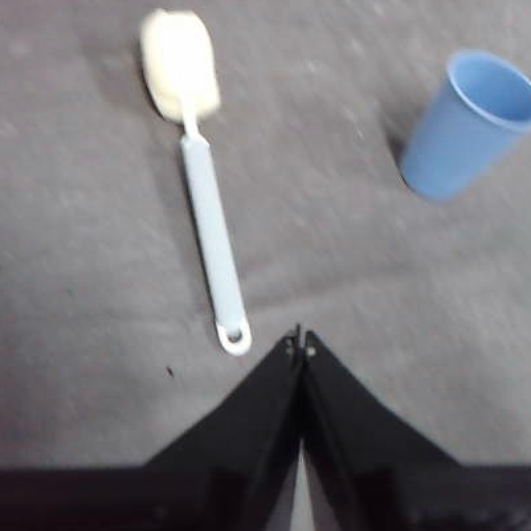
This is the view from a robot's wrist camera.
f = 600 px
**How far ahead of the fingertips, along the gripper's axis, is the brush @ (204, 195)? Use centimeters.**
28.2

**What's the sideways correction so the jaws line up with the cup @ (469, 127)? Use centimeters.**
right: 12.3

**Quick one: lateral offset from the jaws to the brush @ (204, 195)? Use centimeters.**
left: 6.6

**How far in front of the end effector tip, along its axis, is the cup @ (469, 127)? Use centimeters.**
32.0

